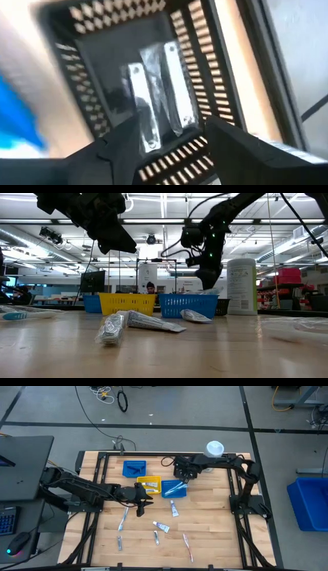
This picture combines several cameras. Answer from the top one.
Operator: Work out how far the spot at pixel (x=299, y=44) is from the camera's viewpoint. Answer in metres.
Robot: 1.559 metres
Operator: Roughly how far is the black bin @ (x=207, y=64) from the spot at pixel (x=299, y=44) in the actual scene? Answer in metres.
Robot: 1.798 metres
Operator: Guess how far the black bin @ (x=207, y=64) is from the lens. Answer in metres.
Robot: 0.163 metres
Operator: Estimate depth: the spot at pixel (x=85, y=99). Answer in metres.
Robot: 0.125 metres
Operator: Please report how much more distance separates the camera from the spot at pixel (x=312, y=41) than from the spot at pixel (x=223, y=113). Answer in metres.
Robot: 1.443 metres
